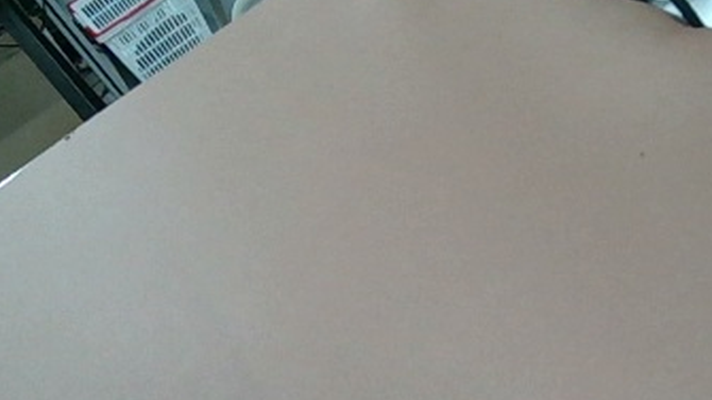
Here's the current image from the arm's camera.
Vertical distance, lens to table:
28.0 cm
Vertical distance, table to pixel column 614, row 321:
0.0 cm
